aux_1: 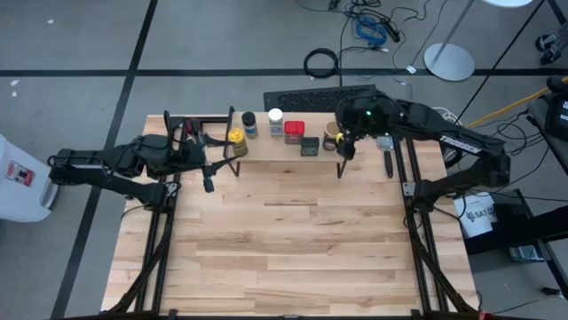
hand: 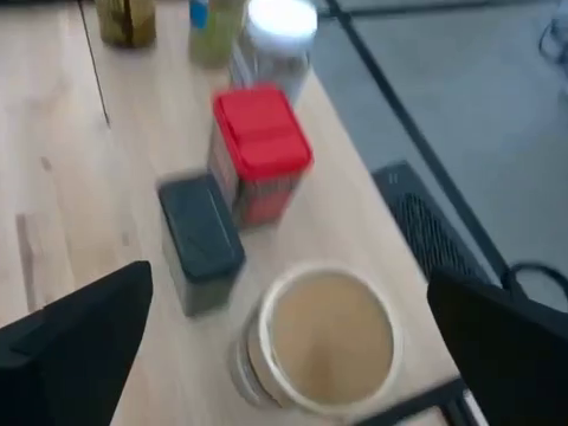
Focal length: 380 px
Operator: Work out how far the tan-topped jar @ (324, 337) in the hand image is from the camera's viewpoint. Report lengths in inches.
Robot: ~5.9 in.
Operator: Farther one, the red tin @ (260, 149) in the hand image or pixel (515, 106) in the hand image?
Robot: Pixel (515, 106) in the hand image.
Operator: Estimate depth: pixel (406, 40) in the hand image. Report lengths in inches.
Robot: ~77.7 in.
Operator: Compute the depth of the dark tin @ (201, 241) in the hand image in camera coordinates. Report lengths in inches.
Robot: ~7.2 in.
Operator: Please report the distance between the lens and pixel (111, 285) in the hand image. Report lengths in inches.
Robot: ~3.3 in.
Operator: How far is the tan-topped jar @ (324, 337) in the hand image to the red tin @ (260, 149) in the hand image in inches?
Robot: ~4.4 in.
